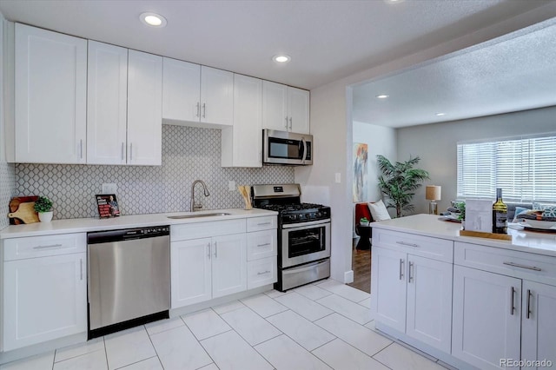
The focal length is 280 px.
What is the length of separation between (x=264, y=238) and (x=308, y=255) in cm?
63

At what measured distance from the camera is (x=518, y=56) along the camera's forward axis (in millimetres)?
2869

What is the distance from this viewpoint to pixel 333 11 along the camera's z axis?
2.01 m

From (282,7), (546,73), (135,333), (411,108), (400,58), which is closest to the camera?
(282,7)

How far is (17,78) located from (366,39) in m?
2.82

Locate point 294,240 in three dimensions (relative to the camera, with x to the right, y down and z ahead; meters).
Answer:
(0.20, 0.65, 3.31)

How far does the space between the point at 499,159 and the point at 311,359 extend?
5.53 metres

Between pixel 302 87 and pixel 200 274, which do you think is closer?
pixel 200 274

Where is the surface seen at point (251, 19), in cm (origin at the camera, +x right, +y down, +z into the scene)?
(-20, -125, 212)

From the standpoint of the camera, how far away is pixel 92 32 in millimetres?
2312

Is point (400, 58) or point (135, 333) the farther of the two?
point (400, 58)

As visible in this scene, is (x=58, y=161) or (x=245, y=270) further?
(x=245, y=270)

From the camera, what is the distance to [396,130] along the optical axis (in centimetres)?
706

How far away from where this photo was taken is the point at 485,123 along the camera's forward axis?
219 inches

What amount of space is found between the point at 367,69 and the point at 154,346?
3321 millimetres

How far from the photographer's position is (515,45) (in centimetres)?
266

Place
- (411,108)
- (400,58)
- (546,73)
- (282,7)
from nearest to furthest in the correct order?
1. (282,7)
2. (400,58)
3. (546,73)
4. (411,108)

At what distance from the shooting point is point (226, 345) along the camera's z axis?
2.16 metres

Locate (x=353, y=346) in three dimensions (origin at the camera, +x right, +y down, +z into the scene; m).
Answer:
(0.58, 1.24, 2.16)

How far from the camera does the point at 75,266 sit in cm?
214

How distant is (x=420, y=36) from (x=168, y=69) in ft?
7.63

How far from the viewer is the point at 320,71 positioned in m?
3.18

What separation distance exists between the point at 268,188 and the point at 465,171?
4.55 meters
